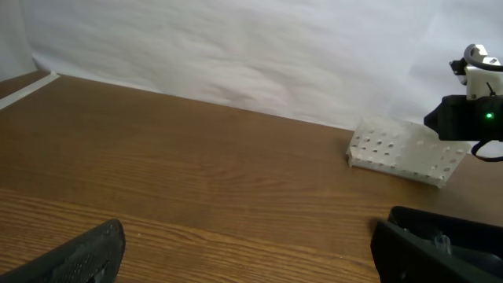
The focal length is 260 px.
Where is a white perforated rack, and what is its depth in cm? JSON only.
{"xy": [397, 148], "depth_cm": 45.4}
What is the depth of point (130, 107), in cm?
55.4
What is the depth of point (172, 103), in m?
0.605
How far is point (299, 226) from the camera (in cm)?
34.0
